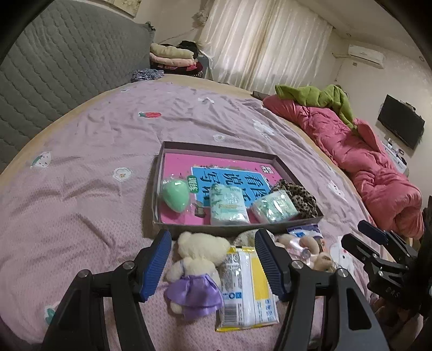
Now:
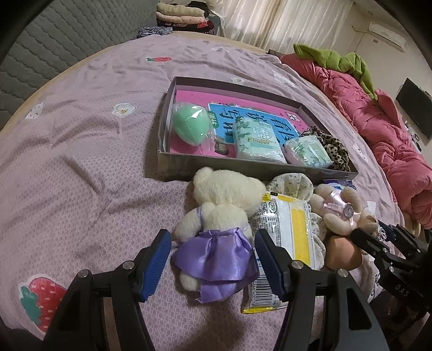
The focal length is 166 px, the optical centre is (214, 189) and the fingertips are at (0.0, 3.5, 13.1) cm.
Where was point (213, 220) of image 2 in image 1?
[190, 269]
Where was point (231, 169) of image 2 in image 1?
[204, 232]
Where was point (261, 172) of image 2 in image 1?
[229, 230]
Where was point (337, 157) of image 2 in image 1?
[303, 205]
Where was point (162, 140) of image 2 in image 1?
[155, 211]
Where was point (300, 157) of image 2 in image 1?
[264, 214]
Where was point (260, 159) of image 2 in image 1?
[227, 223]
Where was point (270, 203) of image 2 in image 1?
[234, 255]
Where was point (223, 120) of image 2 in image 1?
[203, 184]
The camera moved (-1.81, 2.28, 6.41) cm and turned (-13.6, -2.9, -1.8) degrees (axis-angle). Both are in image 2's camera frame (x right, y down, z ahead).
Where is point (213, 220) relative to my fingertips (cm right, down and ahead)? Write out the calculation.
Match in image 1: (190, 269)
Lens distortion: too large to triangulate
Depth by eye: about 11.6 cm
Right of the camera = (x - centre x) * depth / focal length = (213 - 214) * 11.6 / 166 = -0.1 cm
Down from the camera = (y - centre y) * depth / focal length = (220 - 189) * 11.6 / 166 = 2.2 cm
Offset = (right, down, depth) - fingertips = (-0.1, 2.2, 11.6) - (0.0, 3.5, 13.1) = (-0.1, -1.3, -1.5) cm
Between the fingers? maybe
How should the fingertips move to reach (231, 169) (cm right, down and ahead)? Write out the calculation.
Match in image 1: (204, 232)
Lens distortion: too large to triangulate
Depth by eye: about 15.2 cm
Right of the camera = (x - centre x) * depth / focal length = (231 - 214) * 15.2 / 166 = 1.6 cm
Down from the camera = (y - centre y) * depth / focal length = (169 - 189) * 15.2 / 166 = -1.8 cm
Offset = (right, down, depth) - fingertips = (1.6, -1.8, 15.2) - (0.0, 3.5, 13.1) = (1.6, -5.3, 2.1) cm
Between the fingers? no
